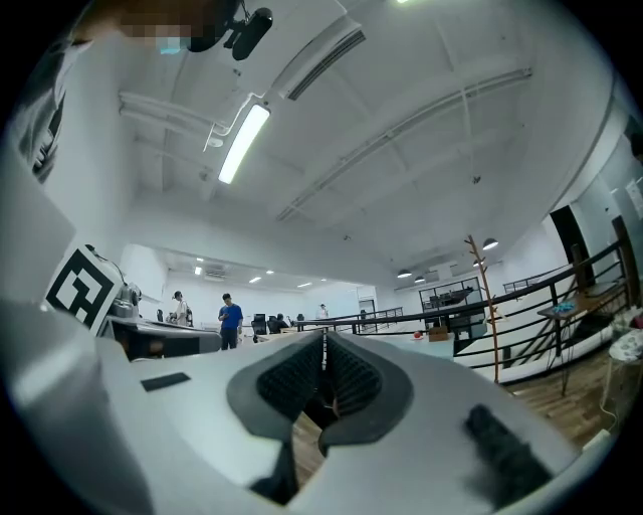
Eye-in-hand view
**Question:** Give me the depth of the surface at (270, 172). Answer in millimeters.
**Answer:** 2409

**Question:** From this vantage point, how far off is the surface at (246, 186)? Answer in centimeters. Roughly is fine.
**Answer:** 261

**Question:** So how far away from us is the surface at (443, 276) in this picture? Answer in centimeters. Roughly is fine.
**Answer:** 605

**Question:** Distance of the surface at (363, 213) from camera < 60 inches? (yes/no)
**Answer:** No

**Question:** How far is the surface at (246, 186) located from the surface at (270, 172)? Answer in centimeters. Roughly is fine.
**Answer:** 61

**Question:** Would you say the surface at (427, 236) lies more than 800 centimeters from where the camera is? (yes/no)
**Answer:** No

